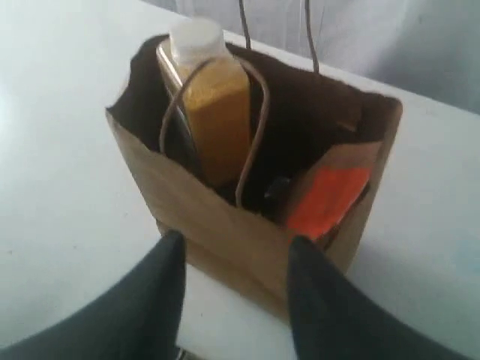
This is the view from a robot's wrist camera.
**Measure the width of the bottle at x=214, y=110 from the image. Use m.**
0.057 m

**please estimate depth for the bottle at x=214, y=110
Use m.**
0.282 m

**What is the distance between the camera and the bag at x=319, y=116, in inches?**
13.6 in

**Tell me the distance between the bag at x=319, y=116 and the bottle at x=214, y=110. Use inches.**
4.5 in

